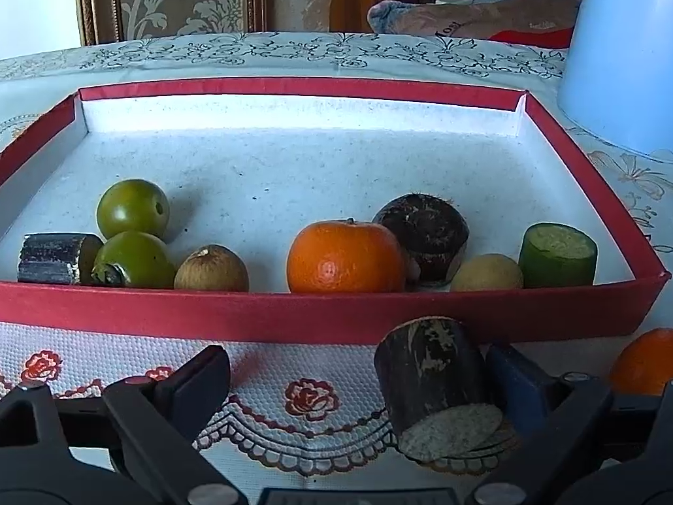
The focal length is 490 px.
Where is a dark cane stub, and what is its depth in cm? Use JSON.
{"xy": [431, 379], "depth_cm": 13.1}
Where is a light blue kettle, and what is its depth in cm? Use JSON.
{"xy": [657, 16], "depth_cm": 29.2}
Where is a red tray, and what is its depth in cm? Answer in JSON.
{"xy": [266, 311], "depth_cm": 15.6}
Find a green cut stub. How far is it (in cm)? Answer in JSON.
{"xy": [558, 254], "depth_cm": 17.9}
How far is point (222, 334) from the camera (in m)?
0.17
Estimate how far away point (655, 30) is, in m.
0.30
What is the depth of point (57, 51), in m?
0.53
